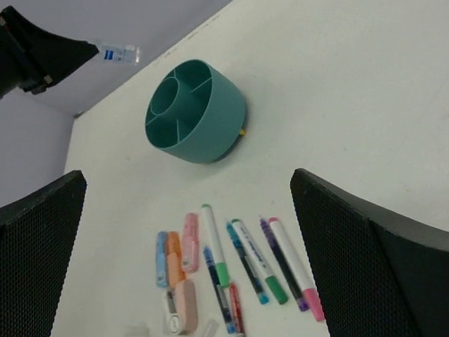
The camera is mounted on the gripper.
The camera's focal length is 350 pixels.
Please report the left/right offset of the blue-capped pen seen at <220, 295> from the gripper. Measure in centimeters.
4.0cm right
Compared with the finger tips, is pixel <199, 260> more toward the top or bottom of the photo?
bottom
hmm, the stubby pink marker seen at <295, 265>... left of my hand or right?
right
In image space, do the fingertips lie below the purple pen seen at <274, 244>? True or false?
false
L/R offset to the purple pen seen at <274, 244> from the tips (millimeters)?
102mm right
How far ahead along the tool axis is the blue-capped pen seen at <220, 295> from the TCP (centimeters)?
4.0cm
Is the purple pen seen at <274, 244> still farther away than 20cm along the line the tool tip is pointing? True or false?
false
